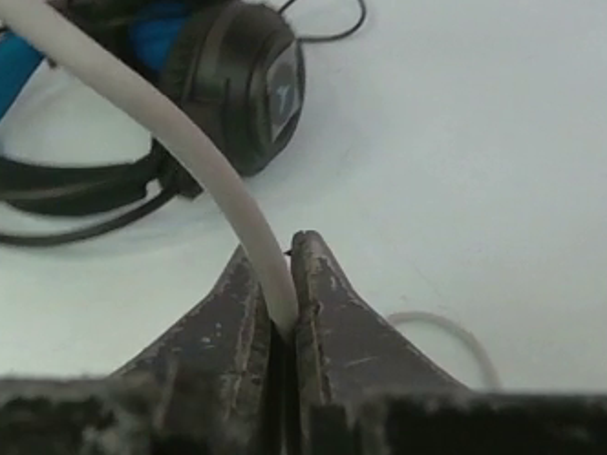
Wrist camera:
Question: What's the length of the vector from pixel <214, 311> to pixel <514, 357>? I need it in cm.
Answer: 31.7 cm

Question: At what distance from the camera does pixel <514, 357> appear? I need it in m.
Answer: 0.395 m

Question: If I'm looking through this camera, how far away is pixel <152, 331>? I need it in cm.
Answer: 38.0 cm

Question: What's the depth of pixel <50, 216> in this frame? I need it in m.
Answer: 0.411 m

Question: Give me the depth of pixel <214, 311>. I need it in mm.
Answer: 104 mm

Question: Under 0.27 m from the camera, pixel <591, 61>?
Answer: No

